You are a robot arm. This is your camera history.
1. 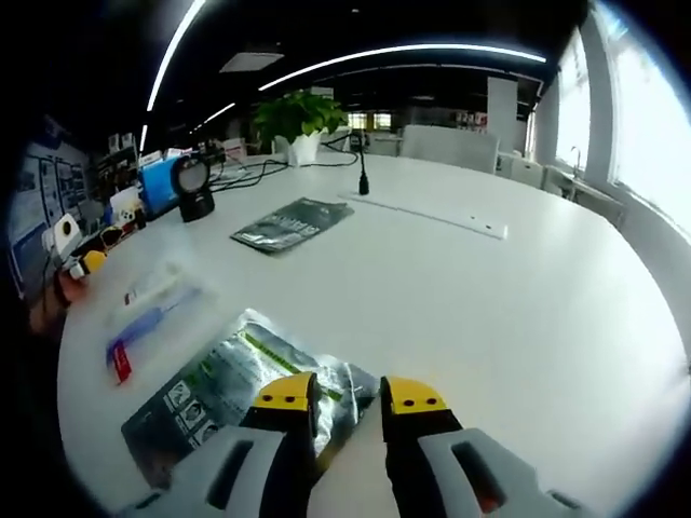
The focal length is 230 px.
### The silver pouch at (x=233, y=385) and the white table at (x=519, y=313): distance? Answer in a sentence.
The straight-line distance between the silver pouch at (x=233, y=385) and the white table at (x=519, y=313) is 22cm.

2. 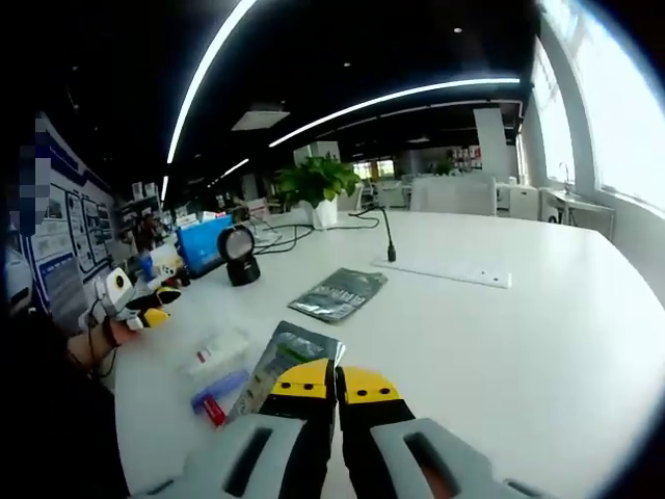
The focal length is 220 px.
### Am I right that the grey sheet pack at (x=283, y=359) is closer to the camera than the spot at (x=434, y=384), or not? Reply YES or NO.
YES

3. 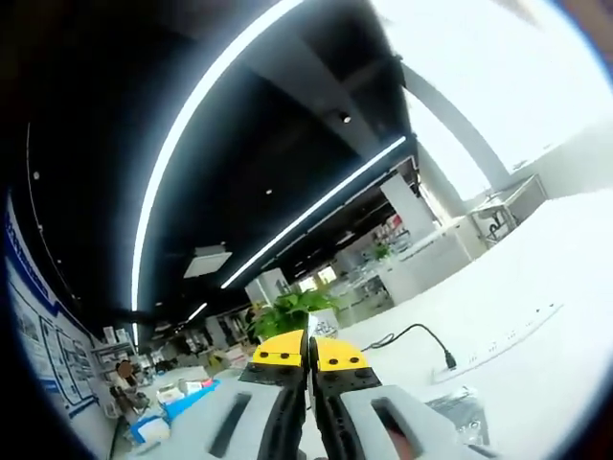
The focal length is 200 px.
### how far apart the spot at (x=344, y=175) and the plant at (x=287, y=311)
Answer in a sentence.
The spot at (x=344, y=175) and the plant at (x=287, y=311) sit about 351cm from each other.

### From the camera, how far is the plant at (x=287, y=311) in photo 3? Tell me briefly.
The plant at (x=287, y=311) in photo 3 sits 67cm from the camera.

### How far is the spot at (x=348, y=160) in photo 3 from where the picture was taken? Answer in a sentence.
The spot at (x=348, y=160) in photo 3 appears at a camera distance of 343cm.

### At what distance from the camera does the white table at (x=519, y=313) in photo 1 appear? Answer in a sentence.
The distance from the camera to the white table at (x=519, y=313) in photo 1 is 16cm.

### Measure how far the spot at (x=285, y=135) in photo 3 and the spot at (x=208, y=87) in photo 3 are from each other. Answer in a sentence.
Between the spot at (x=285, y=135) in photo 3 and the spot at (x=208, y=87) in photo 3, the distance is 135cm.

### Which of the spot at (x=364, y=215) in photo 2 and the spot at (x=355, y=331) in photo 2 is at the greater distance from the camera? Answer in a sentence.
Comparing the spot at (x=364, y=215) in photo 2 with the spot at (x=355, y=331) in photo 2, the object at greater depth is the spot at (x=364, y=215) in photo 2.

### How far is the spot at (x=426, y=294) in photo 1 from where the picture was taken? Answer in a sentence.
The estimated depth of the spot at (x=426, y=294) in photo 1 from the camera is 19cm.

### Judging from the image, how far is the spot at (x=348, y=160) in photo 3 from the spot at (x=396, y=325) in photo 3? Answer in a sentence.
The distance of the spot at (x=348, y=160) in photo 3 from the spot at (x=396, y=325) in photo 3 is about 326cm.

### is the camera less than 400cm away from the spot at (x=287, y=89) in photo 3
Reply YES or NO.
YES

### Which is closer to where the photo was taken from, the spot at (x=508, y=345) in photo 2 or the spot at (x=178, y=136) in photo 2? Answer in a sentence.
When the spot at (x=508, y=345) in photo 2 and the spot at (x=178, y=136) in photo 2 are compared by distance to the camera, the closer is the spot at (x=508, y=345) in photo 2.

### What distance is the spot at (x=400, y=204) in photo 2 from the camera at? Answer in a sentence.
The camera is separated from the spot at (x=400, y=204) in photo 2 by 419cm.

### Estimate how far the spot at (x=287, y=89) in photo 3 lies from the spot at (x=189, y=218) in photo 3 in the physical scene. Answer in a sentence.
The distance from the spot at (x=189, y=218) in photo 3 to the spot at (x=287, y=89) in photo 3 is 226cm.

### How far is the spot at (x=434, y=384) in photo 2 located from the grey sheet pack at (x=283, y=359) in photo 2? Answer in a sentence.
In the real scene, the spot at (x=434, y=384) in photo 2 and the grey sheet pack at (x=283, y=359) in photo 2 are separated by 15cm, point to point.

